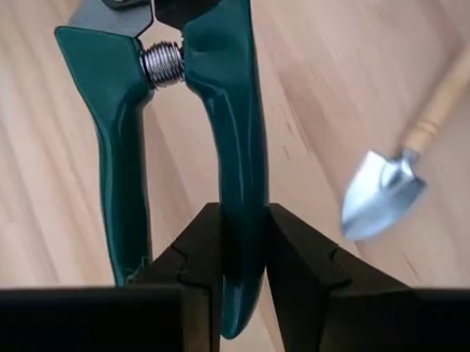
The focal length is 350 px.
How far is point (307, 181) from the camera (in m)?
0.284
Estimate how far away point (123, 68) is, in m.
0.088
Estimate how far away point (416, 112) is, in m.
0.273
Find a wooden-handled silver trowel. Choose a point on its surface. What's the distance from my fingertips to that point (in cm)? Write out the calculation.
Where the fingertips would meet: at (245, 222), depth ≈ 11.0 cm
Wooden-handled silver trowel: at (385, 187), depth ≈ 26.9 cm
Ahead = object depth - fingertip depth = 26.9 - 11.0 = 15.9 cm
Right of the fingertips ≈ 12.4 cm
Down from the fingertips ≈ 0.1 cm
Total distance = √(ahead² + right² + down²) = √(15.9² + 12.4² + 0.1²) = 20.2 cm
